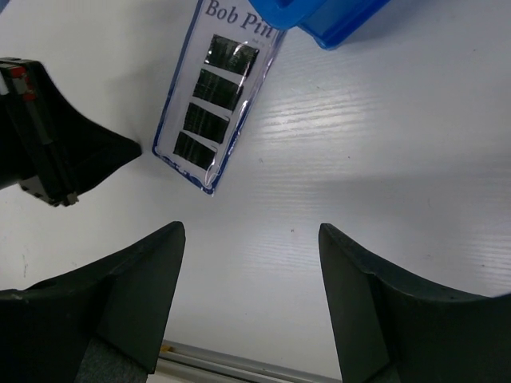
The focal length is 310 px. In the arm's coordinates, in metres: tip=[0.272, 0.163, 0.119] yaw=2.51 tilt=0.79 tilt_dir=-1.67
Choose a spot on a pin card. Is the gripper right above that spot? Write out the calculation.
Pin card: at (217, 104)
Spot straight below the gripper: (318, 188)
Error right in the picture: about -0.089 m
Error up in the picture: about 0.064 m
Picture right, in the arm's axes = (cos(yaw), sin(yaw)) = (cos(2.51), sin(2.51)) = (-0.807, 0.590)
Picture up, in the arm's axes = (-sin(yaw), cos(yaw)) = (-0.590, -0.807)
Move = error right * picture right + error up * picture up = -0.089 * (-0.807, 0.590) + 0.064 * (-0.590, -0.807) = (0.034, -0.104) m
Target = tip + move = (0.272, 0.163) + (0.034, -0.104) = (0.306, 0.059) m
Length of the move = sqrt(0.034^2 + (-0.104)^2) = 0.109 m
Lined up (within 0.02 m)? 0.109 >= 0.02, so no
